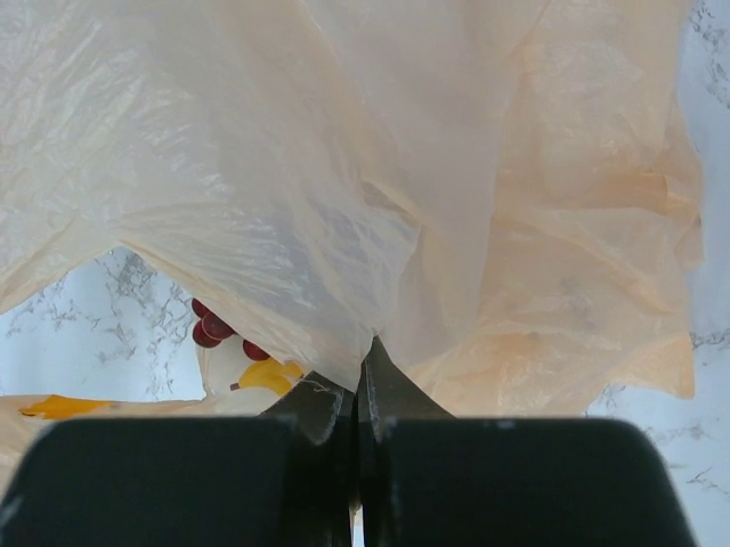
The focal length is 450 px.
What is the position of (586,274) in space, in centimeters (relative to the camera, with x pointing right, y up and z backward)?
(12.9, 0.0, -25.6)

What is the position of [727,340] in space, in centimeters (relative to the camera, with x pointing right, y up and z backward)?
(20.7, -3.7, -25.0)

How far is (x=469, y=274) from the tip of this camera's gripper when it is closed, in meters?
0.113

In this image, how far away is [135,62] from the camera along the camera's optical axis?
0.213 meters

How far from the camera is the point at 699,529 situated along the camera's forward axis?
0.267 metres

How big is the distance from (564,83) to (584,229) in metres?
0.082

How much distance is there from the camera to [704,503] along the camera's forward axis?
10.40 inches

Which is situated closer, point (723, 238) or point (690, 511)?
point (723, 238)

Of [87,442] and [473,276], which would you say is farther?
[473,276]

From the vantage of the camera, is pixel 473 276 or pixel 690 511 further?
pixel 690 511

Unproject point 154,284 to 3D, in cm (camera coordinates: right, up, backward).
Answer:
(-15.7, -0.7, -33.5)

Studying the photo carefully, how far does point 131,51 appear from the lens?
213 millimetres

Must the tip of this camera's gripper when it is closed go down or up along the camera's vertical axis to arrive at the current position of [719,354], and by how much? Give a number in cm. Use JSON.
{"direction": "down", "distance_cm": 2.5}

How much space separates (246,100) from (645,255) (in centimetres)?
22.9

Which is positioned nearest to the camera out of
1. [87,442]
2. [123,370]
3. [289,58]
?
[87,442]

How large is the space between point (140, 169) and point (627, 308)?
0.882 feet

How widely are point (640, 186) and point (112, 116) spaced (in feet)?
0.912

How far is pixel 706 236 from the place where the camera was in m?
0.246

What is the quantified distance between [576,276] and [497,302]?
48mm

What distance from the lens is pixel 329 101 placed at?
0.756 ft

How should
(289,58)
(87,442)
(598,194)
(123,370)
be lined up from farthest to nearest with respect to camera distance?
(123,370) → (598,194) → (289,58) → (87,442)

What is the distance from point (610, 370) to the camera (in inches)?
9.93

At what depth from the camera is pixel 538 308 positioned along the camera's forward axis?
25.6 centimetres

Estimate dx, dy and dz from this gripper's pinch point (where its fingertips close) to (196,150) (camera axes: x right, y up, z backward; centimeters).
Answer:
(-7.7, 7.9, -6.1)

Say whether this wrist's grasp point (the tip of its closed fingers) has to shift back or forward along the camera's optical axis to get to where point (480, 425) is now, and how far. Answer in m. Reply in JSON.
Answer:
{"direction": "back", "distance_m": 0.115}

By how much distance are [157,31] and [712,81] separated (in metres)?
0.287

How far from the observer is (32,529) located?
2.9 cm
